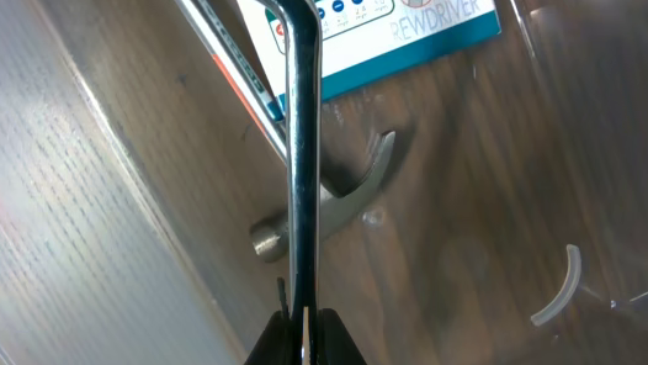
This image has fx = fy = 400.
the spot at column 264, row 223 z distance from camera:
16.6 cm
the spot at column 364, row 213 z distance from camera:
16.9 cm
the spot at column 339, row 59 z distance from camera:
14.5 cm
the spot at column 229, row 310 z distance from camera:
17.3 cm
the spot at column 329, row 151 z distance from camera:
16.3 cm
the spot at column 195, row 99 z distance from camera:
15.5 cm
